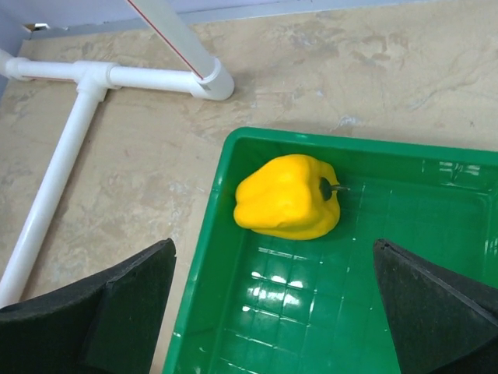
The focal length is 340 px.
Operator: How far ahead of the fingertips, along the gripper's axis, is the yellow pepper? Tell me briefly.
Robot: Approximately 9.3 centimeters.
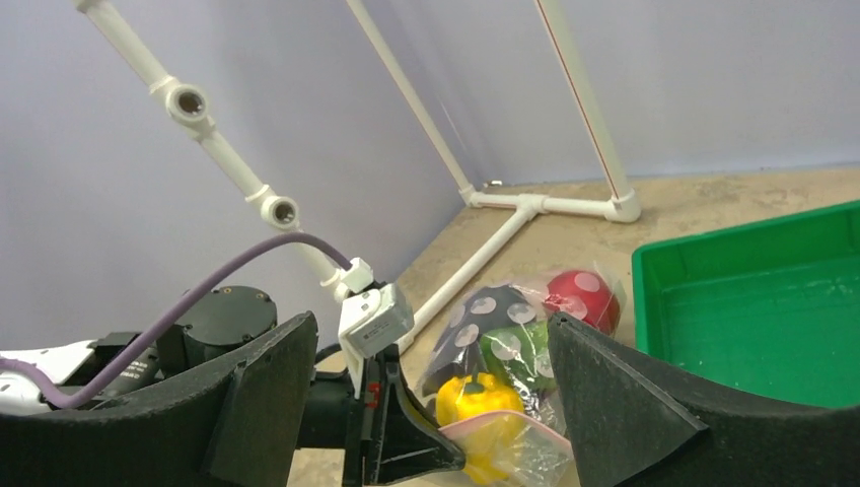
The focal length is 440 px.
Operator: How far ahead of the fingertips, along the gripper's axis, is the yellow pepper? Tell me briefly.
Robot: Approximately 8.2 centimeters.
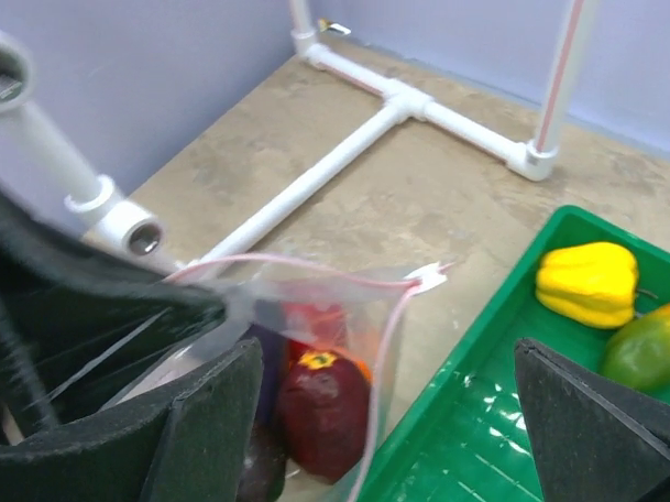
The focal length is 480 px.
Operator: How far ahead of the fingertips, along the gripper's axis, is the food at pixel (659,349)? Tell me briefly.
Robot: Approximately 13.8 centimeters.
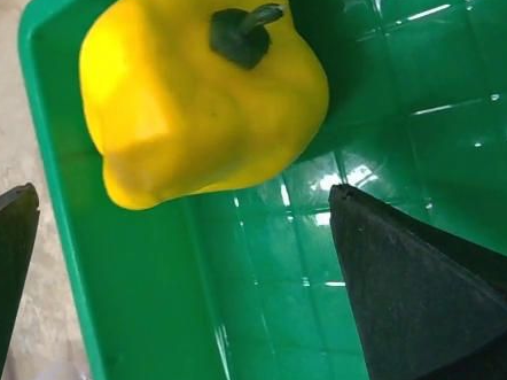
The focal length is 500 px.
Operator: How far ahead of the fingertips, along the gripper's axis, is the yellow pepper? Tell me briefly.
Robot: Approximately 1.7 centimeters.
